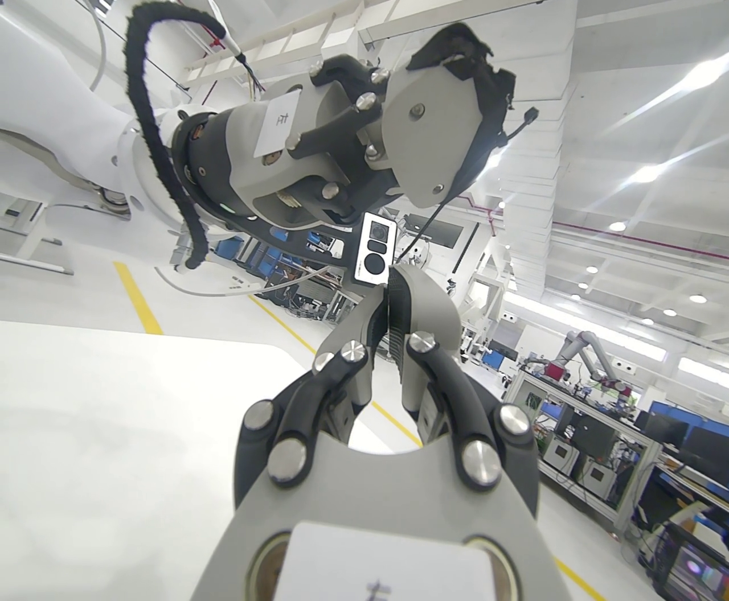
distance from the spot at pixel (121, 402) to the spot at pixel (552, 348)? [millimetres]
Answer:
About 6556 millimetres.
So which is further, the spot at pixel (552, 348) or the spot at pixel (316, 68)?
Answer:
The spot at pixel (552, 348).
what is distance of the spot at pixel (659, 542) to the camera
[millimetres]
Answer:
About 1879 millimetres.
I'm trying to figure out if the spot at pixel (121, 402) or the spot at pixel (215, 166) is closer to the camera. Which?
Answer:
The spot at pixel (215, 166).
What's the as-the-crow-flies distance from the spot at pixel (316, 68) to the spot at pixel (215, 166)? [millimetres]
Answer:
About 70 millimetres.
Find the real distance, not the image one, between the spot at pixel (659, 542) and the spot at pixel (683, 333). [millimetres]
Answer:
About 5053 millimetres.
